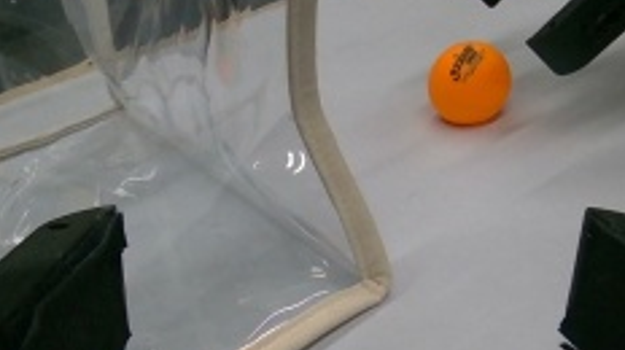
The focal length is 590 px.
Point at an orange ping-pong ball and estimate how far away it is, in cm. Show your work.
Location: (470, 79)
Opposite edges: (470, 41), (470, 125)
Size in the image = 125 - 41 = 84 px
Actual size ~ 3.9 cm
Depth = focal length * actual size / size in the image = 590 * 3.9 / 84 = 27.4 cm
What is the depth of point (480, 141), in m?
0.28
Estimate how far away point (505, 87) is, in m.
0.28
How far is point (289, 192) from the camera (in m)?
0.27
